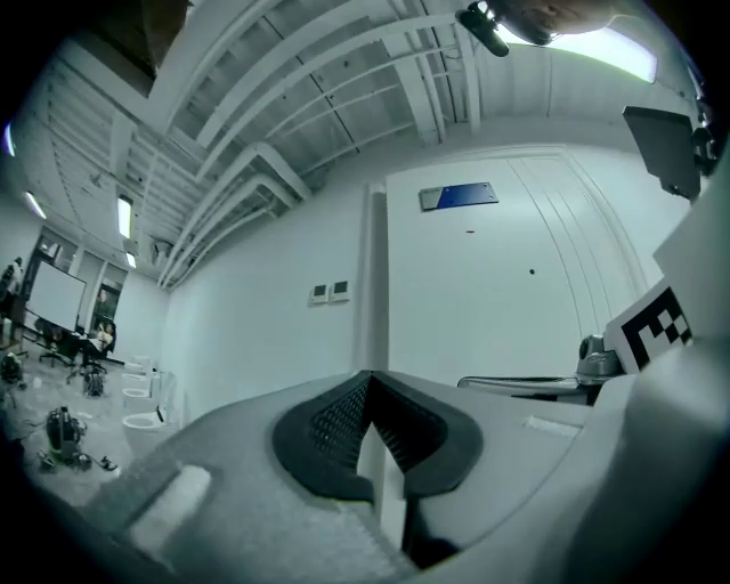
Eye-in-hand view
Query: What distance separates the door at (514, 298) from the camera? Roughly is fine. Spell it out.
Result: Thirty-eight centimetres
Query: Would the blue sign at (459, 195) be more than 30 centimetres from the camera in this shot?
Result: Yep
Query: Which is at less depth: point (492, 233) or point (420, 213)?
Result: Point (492, 233)
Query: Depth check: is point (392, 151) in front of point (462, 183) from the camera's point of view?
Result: Nope
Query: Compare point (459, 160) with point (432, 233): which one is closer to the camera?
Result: Point (432, 233)
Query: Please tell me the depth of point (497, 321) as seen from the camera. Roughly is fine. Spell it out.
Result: Thirty-eight centimetres
